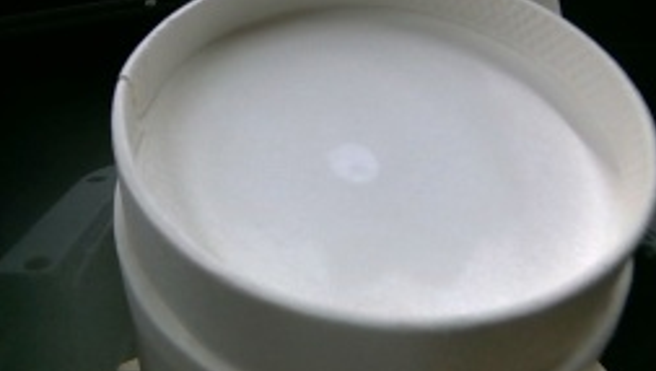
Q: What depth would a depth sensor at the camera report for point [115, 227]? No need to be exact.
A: Its depth is about 71 mm.
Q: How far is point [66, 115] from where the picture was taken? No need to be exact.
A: 1156 mm.
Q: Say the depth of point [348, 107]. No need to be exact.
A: The depth is 86 mm.
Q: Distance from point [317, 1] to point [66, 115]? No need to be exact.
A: Just about 1202 mm.
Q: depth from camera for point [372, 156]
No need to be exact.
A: The camera is 81 mm from point [372, 156].
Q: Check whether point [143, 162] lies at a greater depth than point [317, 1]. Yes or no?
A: no
